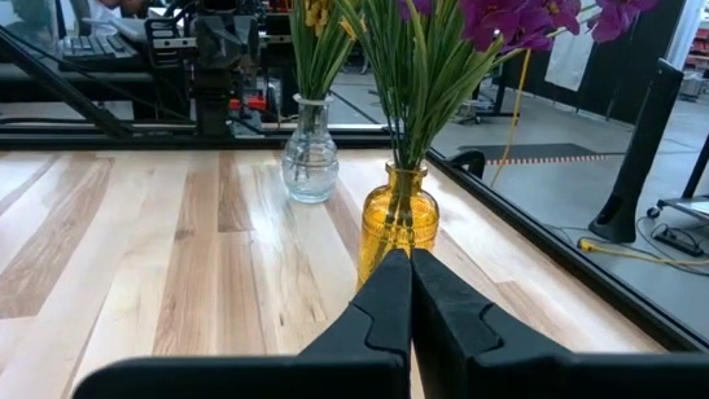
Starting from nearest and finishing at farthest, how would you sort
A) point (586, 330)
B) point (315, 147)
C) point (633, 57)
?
1. point (586, 330)
2. point (315, 147)
3. point (633, 57)

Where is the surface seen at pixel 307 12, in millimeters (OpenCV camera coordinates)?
(-53, -214, 477)

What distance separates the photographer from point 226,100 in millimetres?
694

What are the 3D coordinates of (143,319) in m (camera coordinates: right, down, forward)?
(-0.165, 0.094, 0.333)

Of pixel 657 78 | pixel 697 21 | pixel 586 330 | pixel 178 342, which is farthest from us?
pixel 697 21

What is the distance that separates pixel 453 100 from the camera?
272 millimetres

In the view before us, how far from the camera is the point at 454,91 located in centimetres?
26.6

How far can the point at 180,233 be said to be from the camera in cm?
45.6

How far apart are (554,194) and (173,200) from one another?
288.3 cm

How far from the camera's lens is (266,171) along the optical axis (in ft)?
2.11

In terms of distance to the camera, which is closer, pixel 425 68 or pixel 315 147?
pixel 425 68

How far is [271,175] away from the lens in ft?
2.06

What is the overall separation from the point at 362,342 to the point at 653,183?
3.80 m

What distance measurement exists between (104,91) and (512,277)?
98.9 centimetres

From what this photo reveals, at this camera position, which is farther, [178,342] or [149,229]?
[149,229]

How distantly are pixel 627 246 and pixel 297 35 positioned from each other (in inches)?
98.49

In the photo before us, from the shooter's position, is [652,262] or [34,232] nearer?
[34,232]

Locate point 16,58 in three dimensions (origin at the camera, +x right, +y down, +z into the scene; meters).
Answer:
(-0.501, -0.208, 0.631)

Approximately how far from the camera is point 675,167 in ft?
11.39

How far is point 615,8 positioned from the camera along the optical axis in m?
0.19

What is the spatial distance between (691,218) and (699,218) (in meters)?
0.08

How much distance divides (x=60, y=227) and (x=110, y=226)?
0.157 ft

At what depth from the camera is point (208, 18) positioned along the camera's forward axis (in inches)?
20.36
